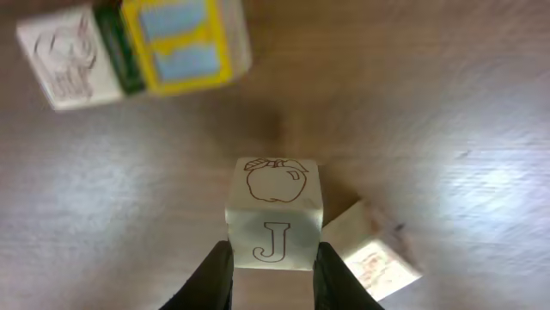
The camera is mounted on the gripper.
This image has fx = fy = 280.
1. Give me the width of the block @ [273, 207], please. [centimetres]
I'd estimate 2.9 cm.
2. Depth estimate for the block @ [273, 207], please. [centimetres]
Somewhere near 8.2 cm.
